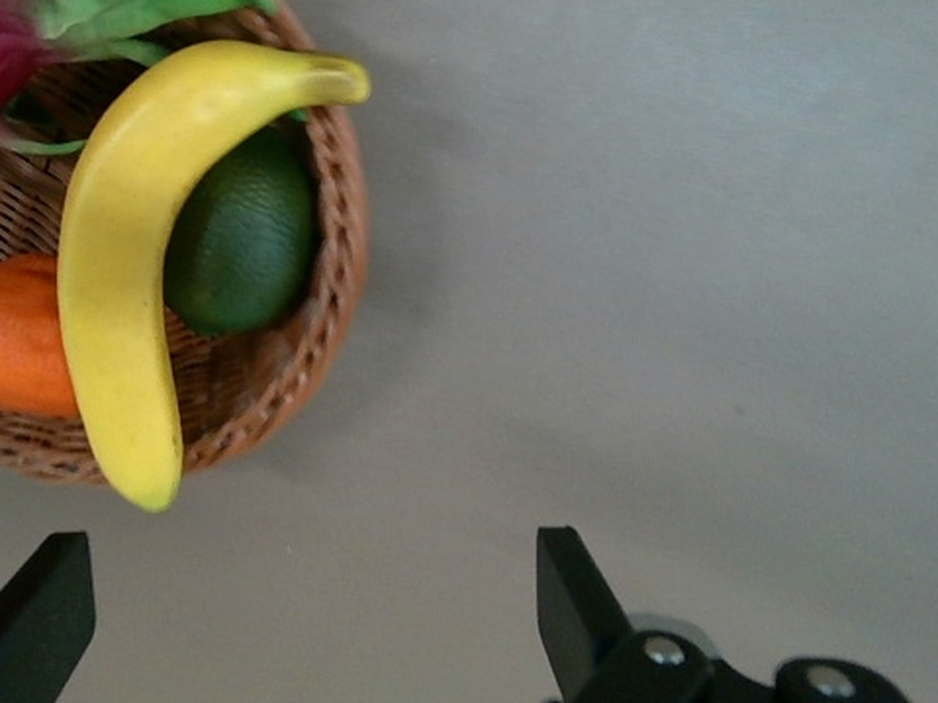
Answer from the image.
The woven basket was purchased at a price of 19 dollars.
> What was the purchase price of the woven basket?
The woven basket was purchased for 19 dollars.
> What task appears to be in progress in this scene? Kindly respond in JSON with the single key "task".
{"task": "handling produce, either picking items from or placing items into a basket"}
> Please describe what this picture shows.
The picture shows a woven basket holding a yellow banana, a dark green fruit, an orange object and a leafy item with a reddish-purple part, resting on a plain grey surface with black gripper fingers in the foreground.
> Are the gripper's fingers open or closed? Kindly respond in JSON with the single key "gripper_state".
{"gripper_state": "open"}
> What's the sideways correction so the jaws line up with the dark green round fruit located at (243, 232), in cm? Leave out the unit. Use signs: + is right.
-3.3
